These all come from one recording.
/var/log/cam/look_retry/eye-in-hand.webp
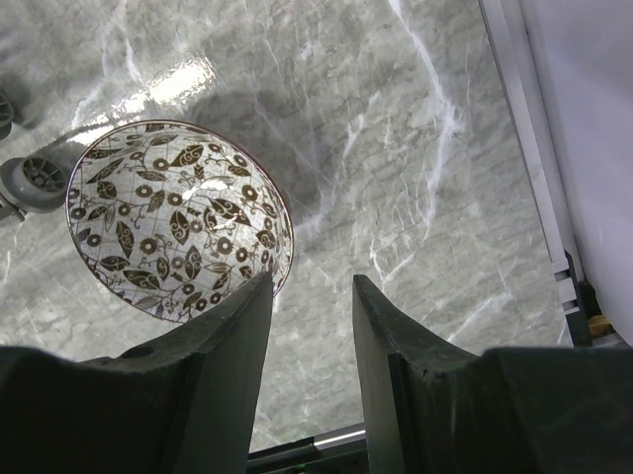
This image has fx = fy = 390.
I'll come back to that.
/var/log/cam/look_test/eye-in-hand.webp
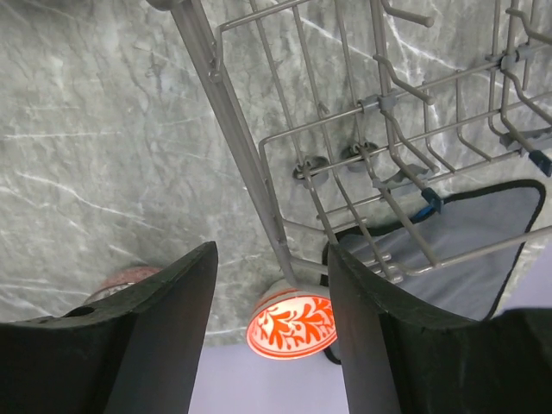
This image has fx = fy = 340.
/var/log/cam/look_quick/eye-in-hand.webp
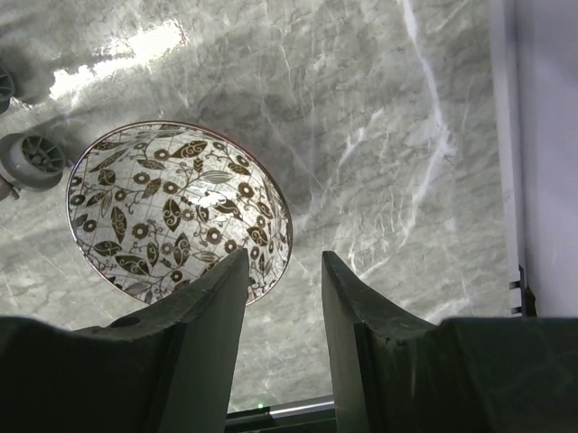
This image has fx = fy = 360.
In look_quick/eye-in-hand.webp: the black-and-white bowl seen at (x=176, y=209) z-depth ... 231 millimeters
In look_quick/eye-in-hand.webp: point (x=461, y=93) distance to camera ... 201 millimeters
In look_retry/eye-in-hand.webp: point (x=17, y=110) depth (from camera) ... 232 millimeters
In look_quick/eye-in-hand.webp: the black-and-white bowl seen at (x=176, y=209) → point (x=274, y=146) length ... 76 millimeters
